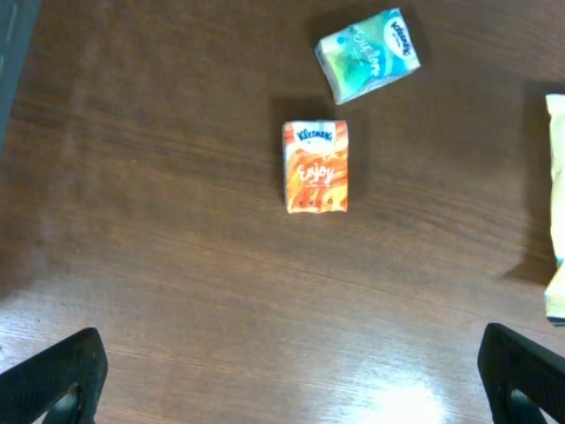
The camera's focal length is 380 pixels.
Query: What is the Euclidean distance between pixel (8, 296) and pixel (440, 282), in centimetres? Number only.
Result: 38.3
Query: Estimate depth: pixel (440, 282). Measure in centimetres. Number only.
Result: 35.8
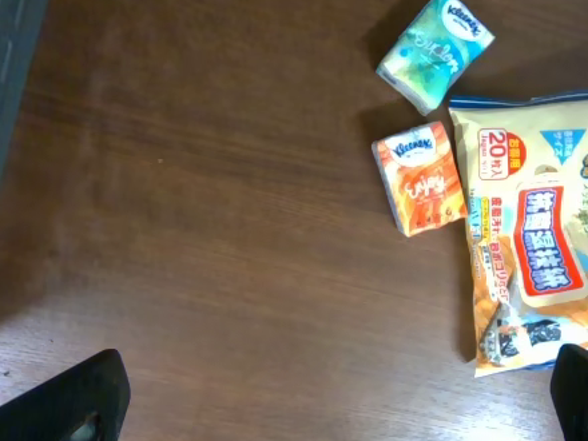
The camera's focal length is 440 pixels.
Query: What is the Euclidean distance between pixel (251, 338) and pixel (507, 255), in centimetres? Number only.
Result: 20.7
Query: Estimate depth: pixel (381, 74). Measure in centimetres. Number only.
Result: 31.9
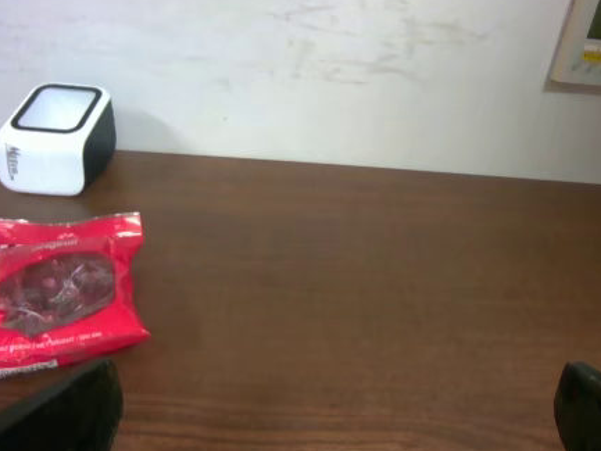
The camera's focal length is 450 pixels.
Query: What is the Euclidean distance between pixel (442, 433) and pixel (478, 160), in centimetres? Number only.
Result: 46.1
Query: Estimate depth: pixel (20, 10). Measure in centimetres. Number only.
Result: 55.2
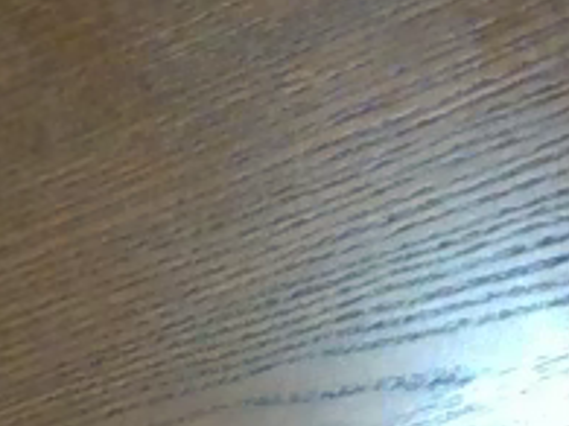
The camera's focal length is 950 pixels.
Query: What is the Euclidean distance between pixel (506, 261) and pixel (409, 421), in centimetres? Number only.
Result: 4.1
Query: Estimate depth: pixel (380, 243). Measure in centimetres. Number only.
Result: 21.1
